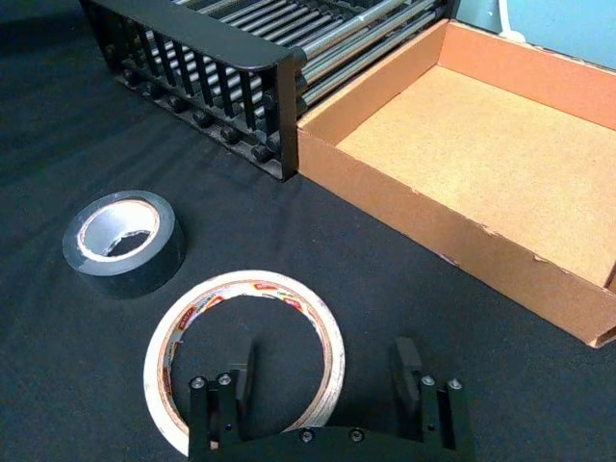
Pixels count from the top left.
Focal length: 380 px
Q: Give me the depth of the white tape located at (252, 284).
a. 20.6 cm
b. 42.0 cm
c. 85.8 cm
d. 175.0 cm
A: a. 20.6 cm
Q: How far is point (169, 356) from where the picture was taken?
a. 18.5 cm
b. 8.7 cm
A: a. 18.5 cm
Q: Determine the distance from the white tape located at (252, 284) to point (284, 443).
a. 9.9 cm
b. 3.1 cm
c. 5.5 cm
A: a. 9.9 cm
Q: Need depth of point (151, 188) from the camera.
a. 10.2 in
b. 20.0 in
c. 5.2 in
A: a. 10.2 in
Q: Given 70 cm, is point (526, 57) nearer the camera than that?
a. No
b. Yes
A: b. Yes
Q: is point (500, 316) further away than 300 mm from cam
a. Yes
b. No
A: b. No
